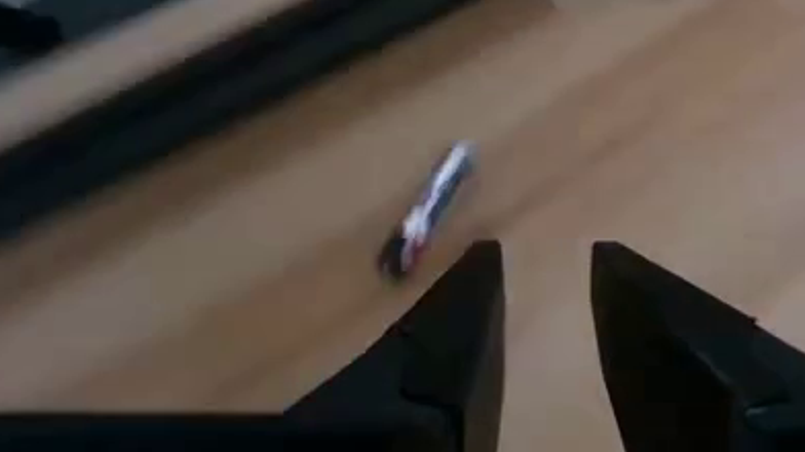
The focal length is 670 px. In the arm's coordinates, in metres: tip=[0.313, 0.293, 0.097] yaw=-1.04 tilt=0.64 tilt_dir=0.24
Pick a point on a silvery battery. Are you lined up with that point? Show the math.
Silvery battery: at (424, 212)
Spot straight below the gripper: (455, 297)
Offset right in the image ≈ -0.011 m
Offset up in the image ≈ 0.025 m
Image right, in the arm's axes = (cos(yaw), sin(yaw)) = (cos(-1.04), sin(-1.04)) = (0.506, -0.862)
Image up, in the arm's axes = (-sin(yaw), cos(yaw)) = (0.862, 0.506)
Move = offset right · image right + offset up · image up = -0.011 · (0.506, -0.862) + 0.025 · (0.862, 0.506) = (0.016, 0.022) m
Goal = tip + move = (0.313, 0.293) + (0.016, 0.022) = (0.329, 0.315) m
Length of the move = √(0.016² + 0.022²) = 0.027 m
Lined up (within 0.02 m)? 0.027 ≥ 0.02, so no
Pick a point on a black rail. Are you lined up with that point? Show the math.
Black rail: at (339, 7)
Spot straight below the gripper: (455, 297)
Offset right in the image ≈ -0.039 m
Offset up in the image ≈ 0.078 m
Image right, in the arm's axes = (cos(yaw), sin(yaw)) = (cos(-1.04), sin(-1.04)) = (0.506, -0.862)
Image up, in the arm's axes = (-sin(yaw), cos(yaw)) = (0.862, 0.506)
Move = offset right · image right + offset up · image up = -0.039 · (0.506, -0.862) + 0.078 · (0.862, 0.506) = (0.048, 0.073) m
Goal = tip + move = (0.313, 0.293) + (0.048, 0.073) = (0.361, 0.366) m
Length of the move = √(0.048² + 0.073²) = 0.087 m
Lined up (within 0.02 m)? 0.087 ≥ 0.02, so no
